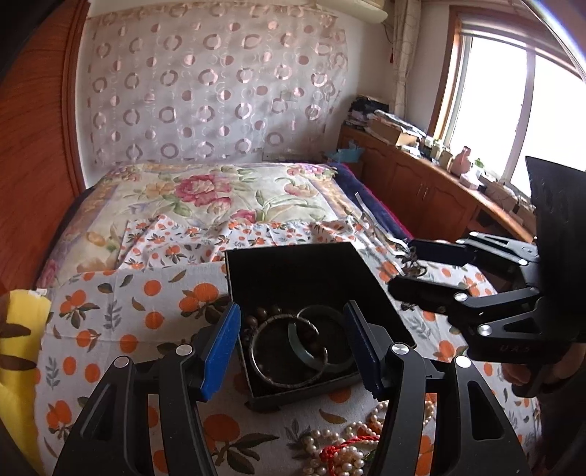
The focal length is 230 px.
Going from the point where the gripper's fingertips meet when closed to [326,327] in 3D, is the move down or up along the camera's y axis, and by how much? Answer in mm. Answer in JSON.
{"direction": "down", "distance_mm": 38}

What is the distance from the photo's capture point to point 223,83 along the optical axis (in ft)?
4.511

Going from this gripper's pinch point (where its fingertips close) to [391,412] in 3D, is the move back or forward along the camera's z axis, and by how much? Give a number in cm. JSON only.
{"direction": "back", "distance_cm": 8.2}

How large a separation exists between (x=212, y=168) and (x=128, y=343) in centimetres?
111.8

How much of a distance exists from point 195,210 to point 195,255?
28.9 centimetres

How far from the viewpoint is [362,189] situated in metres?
1.168

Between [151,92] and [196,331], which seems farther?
[151,92]

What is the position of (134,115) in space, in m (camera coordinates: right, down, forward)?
(-1.277, -1.076, 1.236)

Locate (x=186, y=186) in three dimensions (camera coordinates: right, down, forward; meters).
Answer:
(-0.493, -0.289, 0.933)

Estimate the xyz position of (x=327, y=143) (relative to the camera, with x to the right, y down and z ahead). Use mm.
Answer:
(336, -1031, 2014)

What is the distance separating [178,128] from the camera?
58.33 inches

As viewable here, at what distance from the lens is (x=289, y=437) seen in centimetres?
12.7

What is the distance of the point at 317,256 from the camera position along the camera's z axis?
22.0cm

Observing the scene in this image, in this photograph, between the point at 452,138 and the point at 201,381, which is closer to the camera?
the point at 201,381

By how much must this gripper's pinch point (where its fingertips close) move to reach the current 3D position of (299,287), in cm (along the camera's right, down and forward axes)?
(0.7, 0.4, 9.6)

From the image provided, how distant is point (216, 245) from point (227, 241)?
0.051m

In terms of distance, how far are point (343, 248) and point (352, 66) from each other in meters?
2.227

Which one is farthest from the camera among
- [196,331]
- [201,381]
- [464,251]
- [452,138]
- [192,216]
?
[452,138]

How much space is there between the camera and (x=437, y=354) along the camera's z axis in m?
0.195

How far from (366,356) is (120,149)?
2.147 metres

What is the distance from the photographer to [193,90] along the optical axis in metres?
1.322

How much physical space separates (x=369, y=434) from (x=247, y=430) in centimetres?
9.9

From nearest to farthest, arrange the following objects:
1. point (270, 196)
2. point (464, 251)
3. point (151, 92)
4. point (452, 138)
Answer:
point (464, 251), point (270, 196), point (151, 92), point (452, 138)

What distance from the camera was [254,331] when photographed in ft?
0.595

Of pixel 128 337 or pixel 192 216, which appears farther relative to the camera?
pixel 192 216

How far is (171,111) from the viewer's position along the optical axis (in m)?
1.363

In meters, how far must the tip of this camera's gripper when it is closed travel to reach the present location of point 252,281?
0.086
